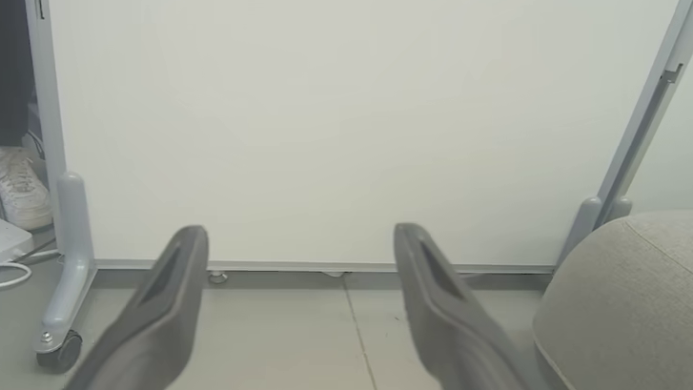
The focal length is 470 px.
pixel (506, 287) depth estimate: 105.0 cm
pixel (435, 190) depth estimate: 86.1 cm
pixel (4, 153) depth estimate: 97.8 cm
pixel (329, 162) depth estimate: 78.6 cm
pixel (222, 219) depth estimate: 79.2 cm
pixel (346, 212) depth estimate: 84.1 cm
